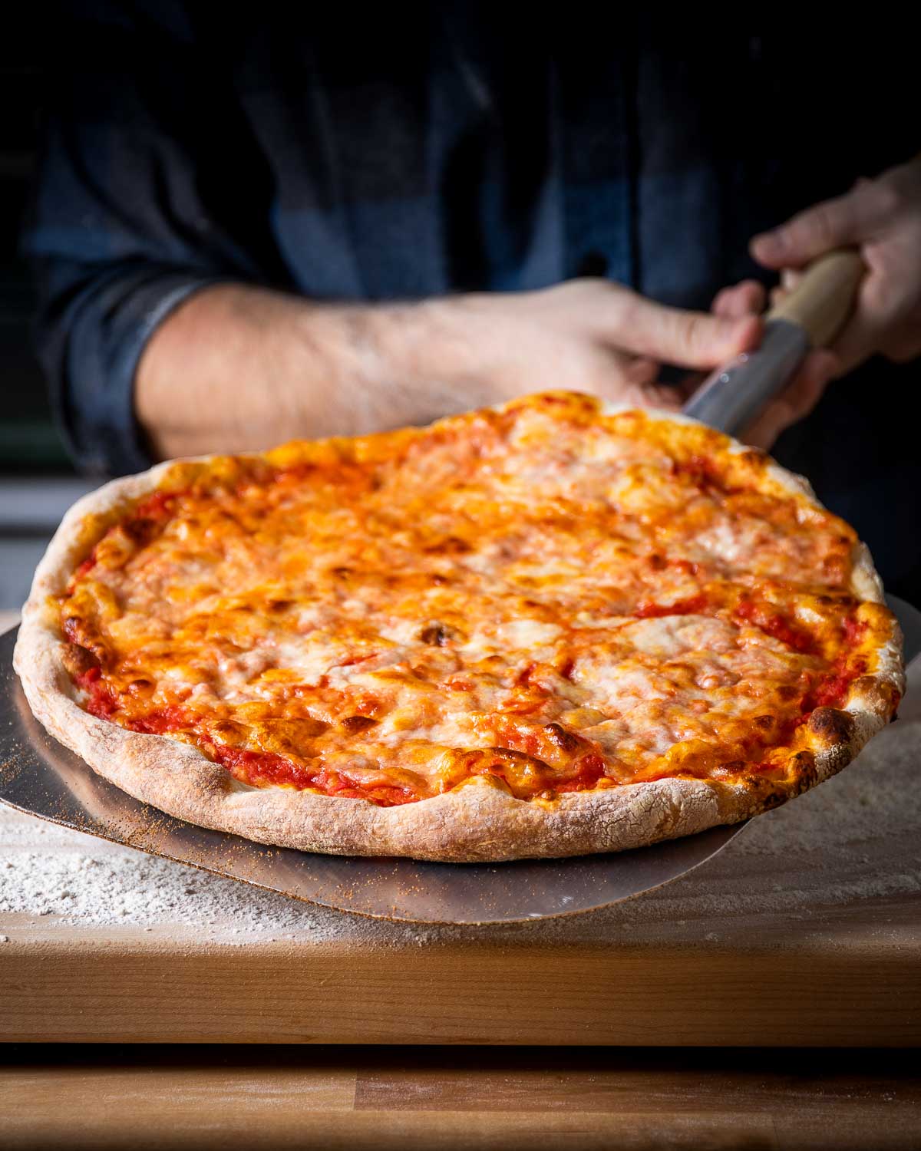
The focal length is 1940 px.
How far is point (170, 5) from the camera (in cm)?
107.8
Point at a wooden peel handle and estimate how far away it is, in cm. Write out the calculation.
Pixel: (823, 296)
Edges: (800, 326), (856, 252)
Span in the image = √((856 - 800)² + (326 - 252)²) = 93 px
Physical span ≈ 4.5 cm
Distance from the camera = focal length · physical span / span in the image = 1940 · 4.5 / 93 = 93.9 cm
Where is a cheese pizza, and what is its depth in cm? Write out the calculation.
Pixel: (464, 634)
Edges: (22, 641), (892, 628)
Span in the image = √((892 - 22)² + (641 - 628)²) = 870 px
Physical span ≈ 31.5 cm
Distance from the camera = focal length · physical span / span in the image = 1940 · 31.5 / 870 = 70.2 cm
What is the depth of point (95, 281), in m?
1.099
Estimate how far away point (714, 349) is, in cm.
89.0
